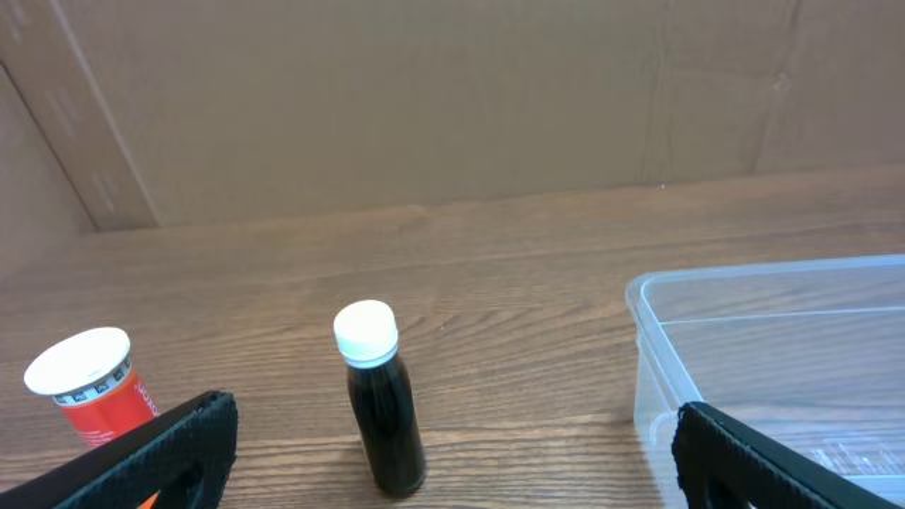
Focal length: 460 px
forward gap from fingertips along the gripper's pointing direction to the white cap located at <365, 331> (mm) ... 104
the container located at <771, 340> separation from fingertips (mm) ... 255
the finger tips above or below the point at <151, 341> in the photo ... below
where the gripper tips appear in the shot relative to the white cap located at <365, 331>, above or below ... below
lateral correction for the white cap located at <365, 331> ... left
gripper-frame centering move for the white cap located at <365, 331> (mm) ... left: 40, down: 52
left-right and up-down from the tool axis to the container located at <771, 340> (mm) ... right: 187, down: 90
